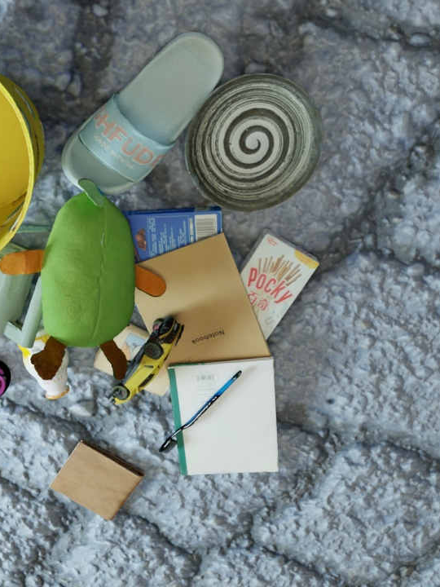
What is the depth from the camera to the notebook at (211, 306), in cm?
102.2
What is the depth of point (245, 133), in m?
0.931
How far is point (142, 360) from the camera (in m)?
0.990
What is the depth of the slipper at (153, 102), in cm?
91.7
